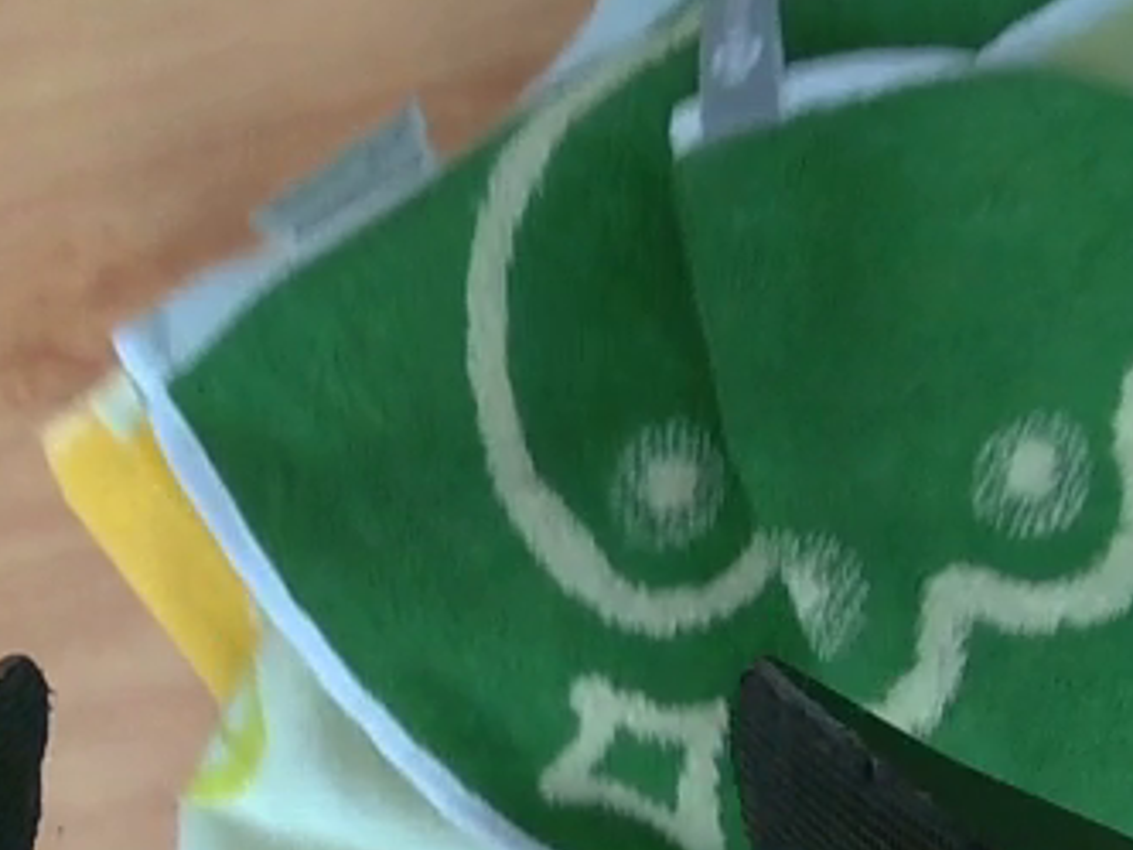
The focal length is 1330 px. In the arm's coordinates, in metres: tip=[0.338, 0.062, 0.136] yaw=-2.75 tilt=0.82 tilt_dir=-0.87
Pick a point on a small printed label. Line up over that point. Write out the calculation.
Small printed label: at (742, 49)
Where the gripper would land: (539, 585)
Error right in the image ≈ 0.032 m
Error up in the image ≈ 0.084 m
Image right, in the arm's axes = (cos(yaw), sin(yaw)) = (cos(-2.75), sin(-2.75)) = (-0.924, -0.382)
Image up, in the arm's axes = (-sin(yaw), cos(yaw)) = (0.382, -0.924)
Move = error right × image right + error up × image up = 0.032 × (-0.924, -0.382) + 0.084 × (0.382, -0.924) = (0.003, -0.090) m
Goal = tip + move = (0.338, 0.062) + (0.003, -0.090) = (0.341, -0.028) m
Distance to move = √(0.003² + (-0.090)²) = 0.090 m
Lined up to begin with (within 0.02 m)? 0.090 ≥ 0.02, so no
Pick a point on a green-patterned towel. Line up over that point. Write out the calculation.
Green-patterned towel: at (499, 459)
Where the gripper would land: (539, 585)
Error right in the image ≈ -0.008 m
Error up in the image ≈ 0.021 m
Image right, in the arm's axes = (cos(yaw), sin(yaw)) = (cos(-2.75), sin(-2.75)) = (-0.924, -0.382)
Image up, in the arm's axes = (-sin(yaw), cos(yaw)) = (0.382, -0.924)
Move = error right × image right + error up × image up = -0.008 × (-0.924, -0.382) + 0.021 × (0.382, -0.924) = (0.015, -0.016) m
Goal = tip + move = (0.338, 0.062) + (0.015, -0.016) = (0.353, 0.046) m
Distance to move = √(0.015² + (-0.016)²) = 0.022 m
Lined up to begin with (within 0.02 m)? 0.022 ≥ 0.02, so no
